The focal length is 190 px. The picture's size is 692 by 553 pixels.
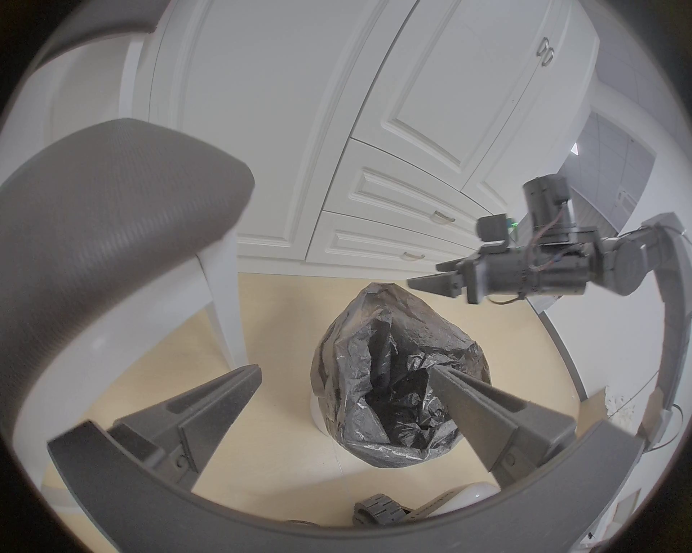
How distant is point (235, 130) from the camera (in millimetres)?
256

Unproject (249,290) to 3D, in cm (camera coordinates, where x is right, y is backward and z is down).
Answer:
(-29.0, -52.1, 3.8)

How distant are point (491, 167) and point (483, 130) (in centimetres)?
14.8

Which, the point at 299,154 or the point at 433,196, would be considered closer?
the point at 299,154

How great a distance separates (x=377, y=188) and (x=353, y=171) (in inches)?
3.04

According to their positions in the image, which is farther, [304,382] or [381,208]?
[381,208]

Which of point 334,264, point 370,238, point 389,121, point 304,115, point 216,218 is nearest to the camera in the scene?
point 216,218

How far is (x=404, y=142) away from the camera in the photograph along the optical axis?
356 mm

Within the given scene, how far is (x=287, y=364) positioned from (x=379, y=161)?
530mm

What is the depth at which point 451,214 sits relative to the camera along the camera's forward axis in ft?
1.857

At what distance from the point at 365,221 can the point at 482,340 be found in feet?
2.783

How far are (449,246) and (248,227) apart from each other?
2.388ft

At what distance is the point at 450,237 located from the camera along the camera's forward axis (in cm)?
66.2

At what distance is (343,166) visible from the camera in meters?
0.374

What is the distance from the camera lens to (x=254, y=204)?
1.268ft

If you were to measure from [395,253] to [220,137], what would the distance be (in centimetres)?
60.1

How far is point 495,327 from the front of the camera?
932mm

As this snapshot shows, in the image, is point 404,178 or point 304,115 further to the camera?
point 404,178

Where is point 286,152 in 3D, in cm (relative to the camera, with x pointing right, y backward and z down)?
(-11.8, -32.0, -24.9)

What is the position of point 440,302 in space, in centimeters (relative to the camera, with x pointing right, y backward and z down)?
(46.2, -85.2, 12.5)

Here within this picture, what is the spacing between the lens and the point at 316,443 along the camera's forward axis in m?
0.319

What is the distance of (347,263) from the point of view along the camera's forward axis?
629 millimetres

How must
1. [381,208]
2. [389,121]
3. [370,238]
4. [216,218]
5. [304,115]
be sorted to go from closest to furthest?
[216,218] → [304,115] → [389,121] → [381,208] → [370,238]
